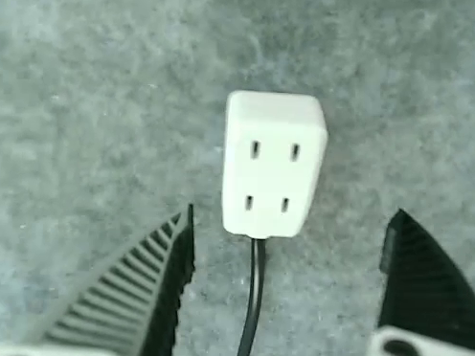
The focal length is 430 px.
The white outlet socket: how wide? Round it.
around 3 cm

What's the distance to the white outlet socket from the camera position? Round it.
around 13 cm

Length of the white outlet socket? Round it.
around 5 cm

